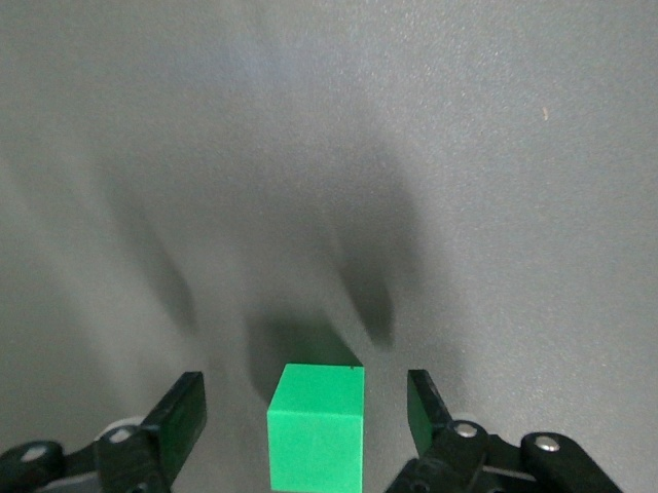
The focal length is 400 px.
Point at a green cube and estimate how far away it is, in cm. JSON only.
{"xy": [317, 427], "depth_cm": 14.2}
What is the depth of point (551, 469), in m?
0.091
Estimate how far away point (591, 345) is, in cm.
16.1
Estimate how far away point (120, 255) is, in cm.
16.8
